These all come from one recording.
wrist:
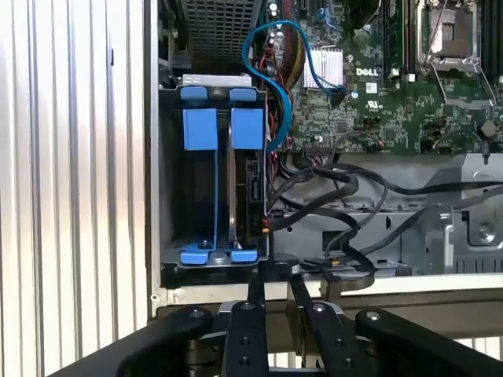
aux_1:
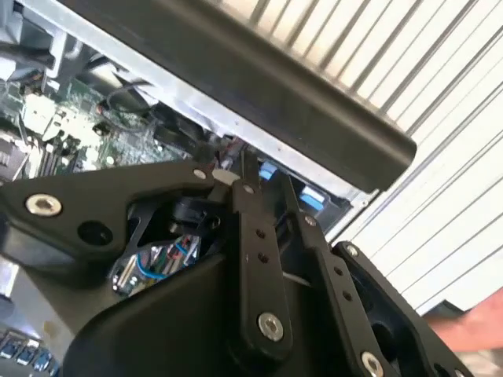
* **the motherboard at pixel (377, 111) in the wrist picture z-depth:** 14 inches.
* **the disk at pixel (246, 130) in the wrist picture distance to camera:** 8 inches.
